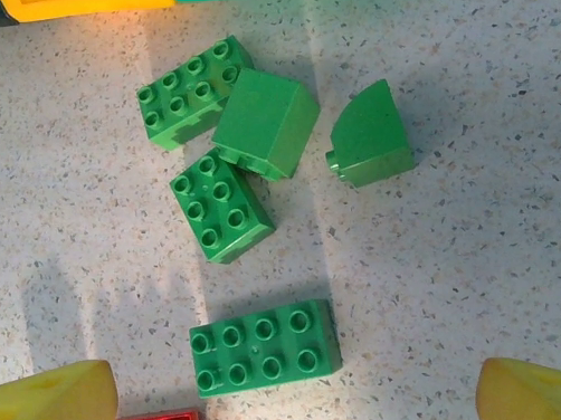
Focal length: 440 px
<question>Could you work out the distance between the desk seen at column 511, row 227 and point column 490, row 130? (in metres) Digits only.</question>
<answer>0.044</answer>
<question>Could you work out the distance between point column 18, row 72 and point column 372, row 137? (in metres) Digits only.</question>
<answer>0.273</answer>
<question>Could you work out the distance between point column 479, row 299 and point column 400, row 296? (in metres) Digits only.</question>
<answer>0.032</answer>
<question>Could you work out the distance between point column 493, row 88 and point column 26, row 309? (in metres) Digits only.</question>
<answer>0.287</answer>
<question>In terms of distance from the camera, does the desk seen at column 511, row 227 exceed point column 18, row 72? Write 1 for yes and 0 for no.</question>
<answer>0</answer>
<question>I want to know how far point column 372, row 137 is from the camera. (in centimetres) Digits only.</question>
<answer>17.6</answer>
